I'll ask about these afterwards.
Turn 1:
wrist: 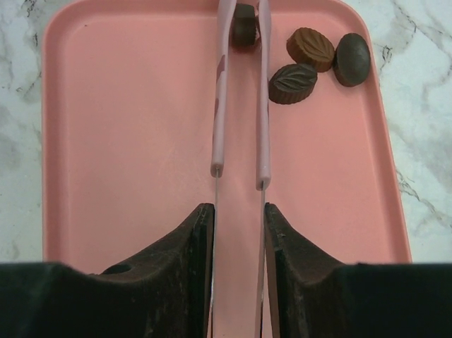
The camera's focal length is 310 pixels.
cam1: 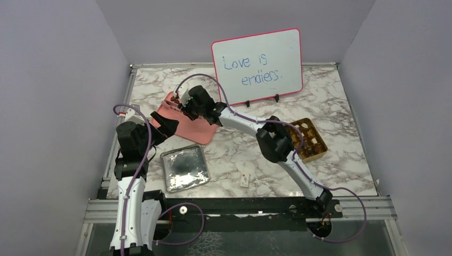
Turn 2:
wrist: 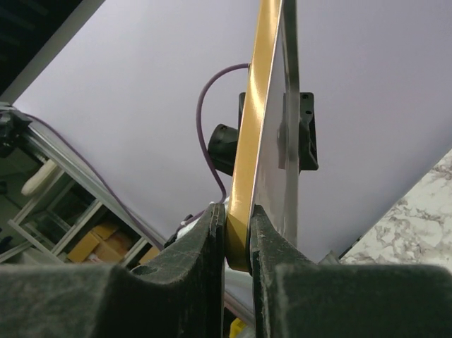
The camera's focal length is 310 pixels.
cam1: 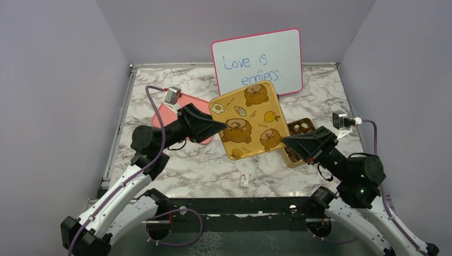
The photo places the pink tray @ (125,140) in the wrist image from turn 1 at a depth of 0.203 m.
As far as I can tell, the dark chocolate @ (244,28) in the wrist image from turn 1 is 0.196 m from the camera.
